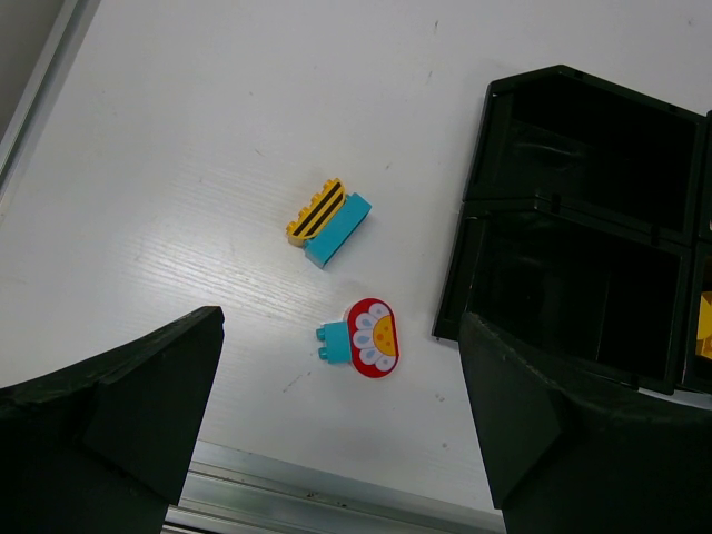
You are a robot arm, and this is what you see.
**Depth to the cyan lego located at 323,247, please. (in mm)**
Depth: 353 mm.

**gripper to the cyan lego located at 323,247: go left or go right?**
left

